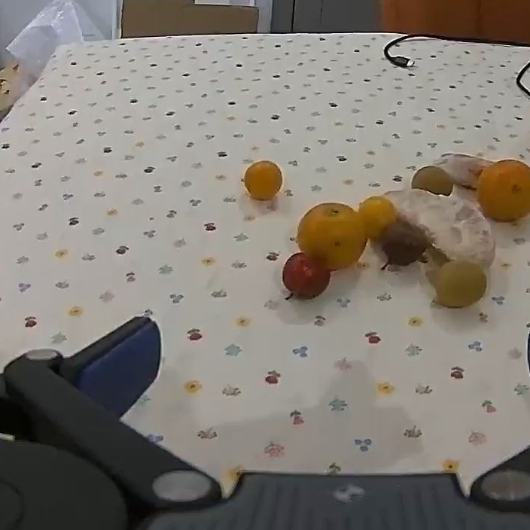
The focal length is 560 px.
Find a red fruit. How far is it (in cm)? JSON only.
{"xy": [306, 275], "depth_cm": 28.7}
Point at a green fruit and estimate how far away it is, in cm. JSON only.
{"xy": [458, 283], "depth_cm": 29.4}
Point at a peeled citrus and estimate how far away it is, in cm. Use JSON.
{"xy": [446, 226], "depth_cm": 33.4}
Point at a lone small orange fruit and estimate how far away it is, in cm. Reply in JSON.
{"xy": [263, 181], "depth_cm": 35.9}
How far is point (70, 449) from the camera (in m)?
0.067
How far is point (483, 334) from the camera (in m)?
0.285
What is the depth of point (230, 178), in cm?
38.4
